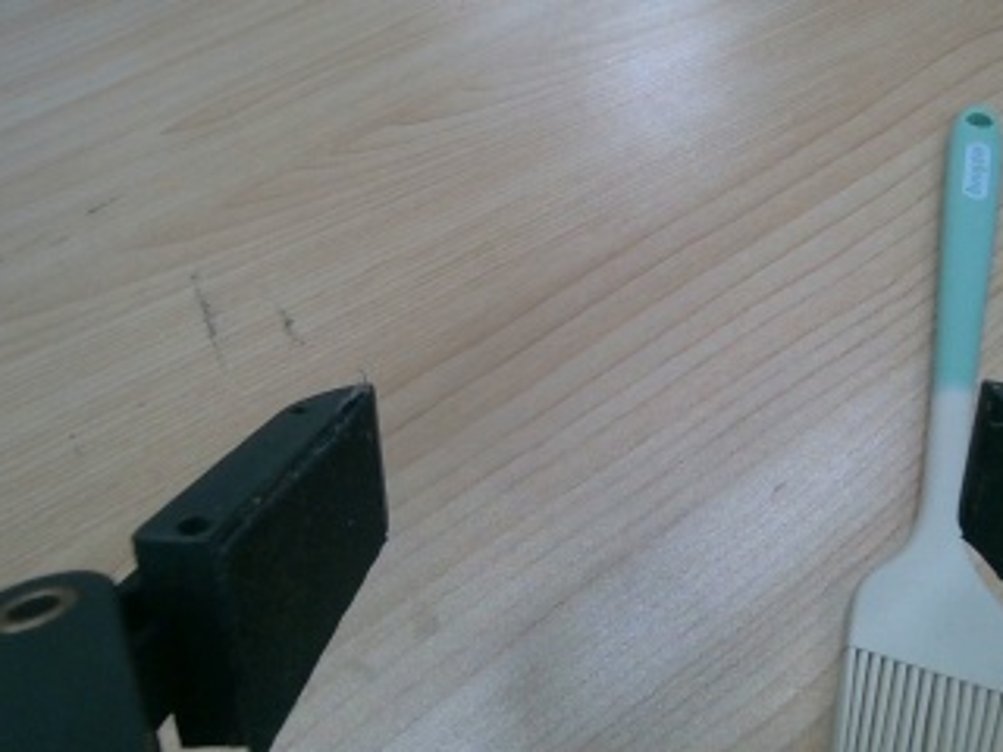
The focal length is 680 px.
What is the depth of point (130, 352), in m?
0.199
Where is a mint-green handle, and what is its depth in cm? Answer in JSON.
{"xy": [973, 161], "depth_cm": 19.8}
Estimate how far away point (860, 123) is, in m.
0.221
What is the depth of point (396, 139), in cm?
23.8
